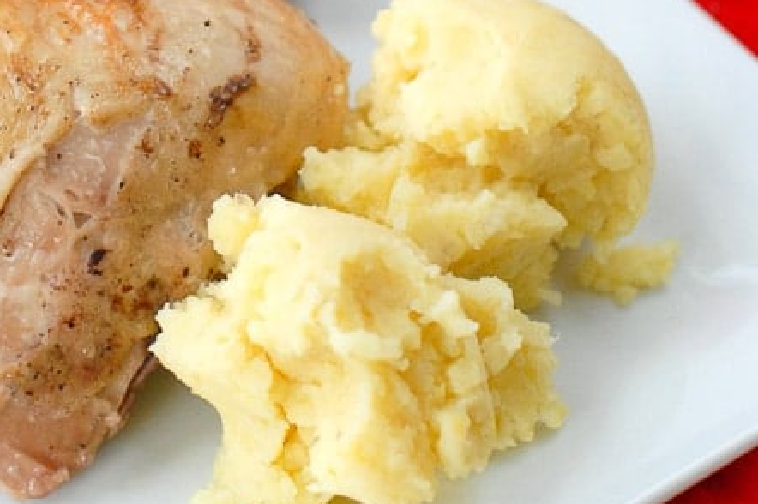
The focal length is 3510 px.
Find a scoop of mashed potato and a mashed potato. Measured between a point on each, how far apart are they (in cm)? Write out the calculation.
Scoop of mashed potato: pixel (347, 369), depth ~ 61.8 cm
Mashed potato: pixel (417, 264), depth ~ 62.6 cm
Difference across the image ~ 2.1 cm
Depth difference = 62.6 - 61.8 = 0.8 cm
Total distance = sqrt(difference across the image**2 + depth difference**2) = sqrt(2.1**2 + 0.8**2) = 2.2 cm
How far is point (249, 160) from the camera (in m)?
0.650
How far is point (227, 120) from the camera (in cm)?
64.8
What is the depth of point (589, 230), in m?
0.673
